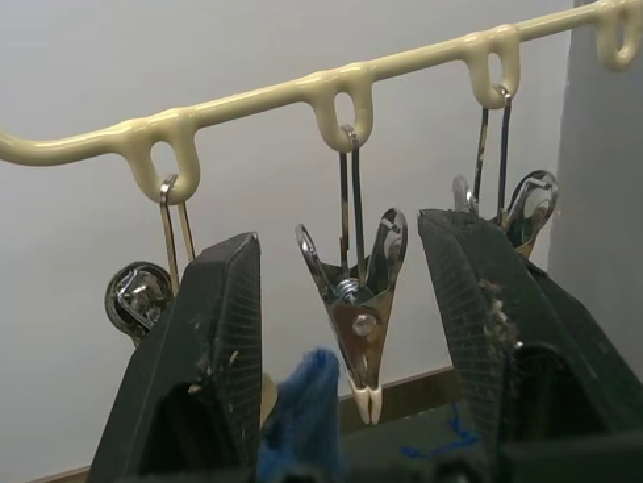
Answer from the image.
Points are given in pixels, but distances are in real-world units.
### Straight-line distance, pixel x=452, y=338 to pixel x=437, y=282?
roughly 1.3 cm

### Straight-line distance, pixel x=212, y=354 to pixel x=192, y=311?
roughly 0.9 cm

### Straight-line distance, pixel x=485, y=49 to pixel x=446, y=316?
roughly 11.6 cm

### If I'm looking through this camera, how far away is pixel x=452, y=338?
roughly 8.5 cm

